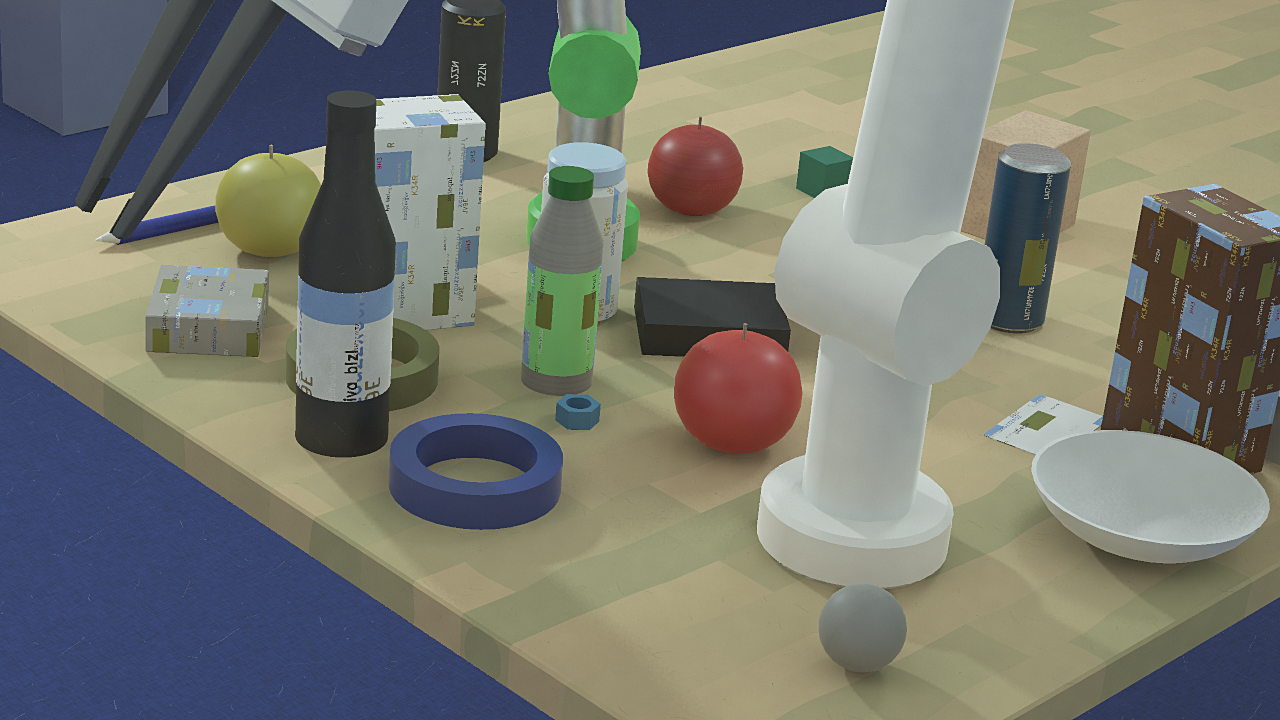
<question>Depth of point column 723, row 74 from the viewer?
A) 4.3 ft
B) 1.4 ft
C) 2.5 ft
D) 7.4 ft</question>
<answer>D</answer>
<question>Depth of the box at column 703, row 312 from the viewer?
A) 15.3 ft
B) 5.6 ft
C) 25.3 ft
D) 9.3 ft</question>
<answer>B</answer>
<question>Depth of the bottle at column 345, row 294 from the viewer?
A) 4.8 ft
B) 2.2 ft</question>
<answer>A</answer>
<question>Depth of point column 1172, row 162 from the viewer?
A) 10.5 ft
B) 4.7 ft
C) 7.0 ft
D) 15.8 ft</question>
<answer>C</answer>
<question>Depth of the can at column 1026, row 231 from the viewer?
A) 9.2 ft
B) 5.7 ft
C) 14.9 ft</question>
<answer>B</answer>
